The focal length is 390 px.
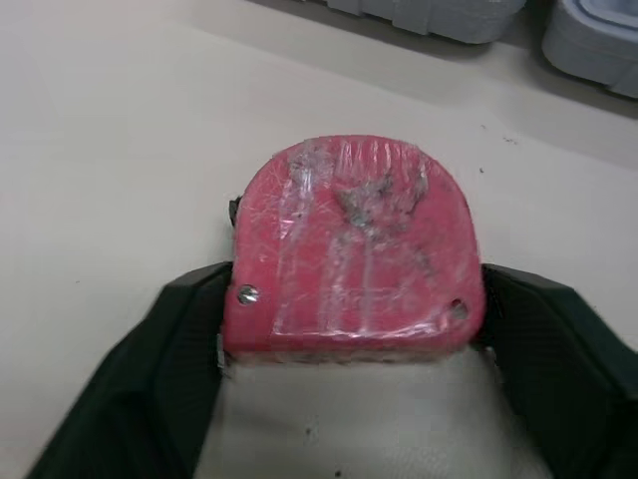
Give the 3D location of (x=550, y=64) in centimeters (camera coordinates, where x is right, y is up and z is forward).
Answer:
(8.5, 6.5, 14.5)

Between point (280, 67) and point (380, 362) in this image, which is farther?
point (280, 67)

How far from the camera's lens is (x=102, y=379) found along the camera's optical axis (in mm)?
61

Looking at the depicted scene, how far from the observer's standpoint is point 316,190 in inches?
3.64

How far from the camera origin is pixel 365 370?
0.297ft

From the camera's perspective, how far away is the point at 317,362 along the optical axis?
0.088m

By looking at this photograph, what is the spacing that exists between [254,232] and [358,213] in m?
0.024

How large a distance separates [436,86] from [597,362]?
0.109 metres

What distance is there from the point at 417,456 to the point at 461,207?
0.056 m

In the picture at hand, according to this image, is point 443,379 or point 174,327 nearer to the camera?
point 174,327

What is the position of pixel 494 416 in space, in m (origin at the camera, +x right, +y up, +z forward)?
(0.038, -0.039, 0.086)

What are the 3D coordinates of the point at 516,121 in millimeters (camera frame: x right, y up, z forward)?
(66, 40, 133)

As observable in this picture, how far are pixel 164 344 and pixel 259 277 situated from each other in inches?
0.96

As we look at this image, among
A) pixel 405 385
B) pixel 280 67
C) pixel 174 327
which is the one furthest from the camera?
pixel 280 67

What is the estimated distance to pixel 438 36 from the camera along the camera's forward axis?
0.152 meters

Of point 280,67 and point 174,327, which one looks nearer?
point 174,327

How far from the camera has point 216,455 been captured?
0.270ft

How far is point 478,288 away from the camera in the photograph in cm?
8.3

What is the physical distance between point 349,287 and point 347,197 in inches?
0.91

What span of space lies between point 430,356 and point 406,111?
86mm

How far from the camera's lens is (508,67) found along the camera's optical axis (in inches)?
5.69

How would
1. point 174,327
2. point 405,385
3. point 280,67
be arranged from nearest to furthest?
point 174,327
point 405,385
point 280,67

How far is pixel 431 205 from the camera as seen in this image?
3.61 inches
